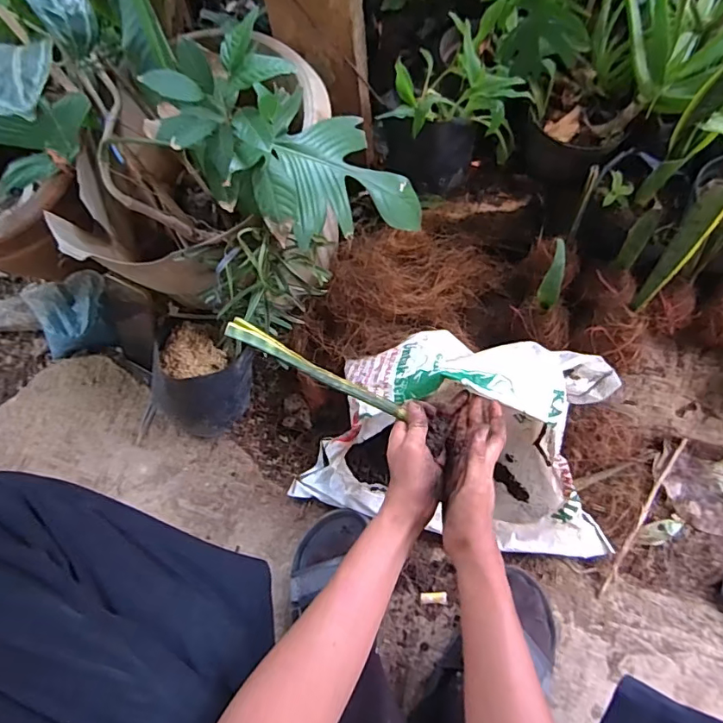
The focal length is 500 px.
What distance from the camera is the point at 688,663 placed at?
598mm

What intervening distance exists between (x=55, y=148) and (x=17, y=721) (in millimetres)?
628

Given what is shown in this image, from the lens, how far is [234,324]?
0.518 m

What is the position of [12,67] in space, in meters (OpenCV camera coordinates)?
(-0.354, -0.298, 0.507)

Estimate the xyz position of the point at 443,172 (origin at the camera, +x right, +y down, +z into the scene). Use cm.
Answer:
(11.9, -27.7, 73.0)

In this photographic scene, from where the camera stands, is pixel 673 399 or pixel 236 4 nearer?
pixel 673 399

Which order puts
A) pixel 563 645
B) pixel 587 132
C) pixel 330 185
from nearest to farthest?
pixel 330 185 < pixel 563 645 < pixel 587 132

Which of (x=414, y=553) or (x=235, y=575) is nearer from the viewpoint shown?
(x=235, y=575)

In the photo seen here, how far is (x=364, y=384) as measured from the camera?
2.036 ft

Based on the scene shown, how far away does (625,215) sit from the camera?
0.668m

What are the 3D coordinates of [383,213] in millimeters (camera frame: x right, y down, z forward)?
(25, -171, 576)

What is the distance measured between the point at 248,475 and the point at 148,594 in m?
0.267

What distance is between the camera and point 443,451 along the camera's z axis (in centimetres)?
56.3

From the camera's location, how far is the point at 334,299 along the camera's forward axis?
2.250 feet

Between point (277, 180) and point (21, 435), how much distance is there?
560mm

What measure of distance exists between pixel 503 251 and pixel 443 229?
10.3 cm

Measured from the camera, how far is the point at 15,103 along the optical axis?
1.602 ft

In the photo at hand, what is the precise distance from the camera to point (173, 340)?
67.7 cm

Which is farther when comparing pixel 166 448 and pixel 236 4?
pixel 236 4

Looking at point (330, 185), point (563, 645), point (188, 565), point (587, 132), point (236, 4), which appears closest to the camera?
point (188, 565)

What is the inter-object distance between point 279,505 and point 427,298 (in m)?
0.346

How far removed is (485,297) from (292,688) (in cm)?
57.7

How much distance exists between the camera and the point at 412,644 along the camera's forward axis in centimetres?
61.5
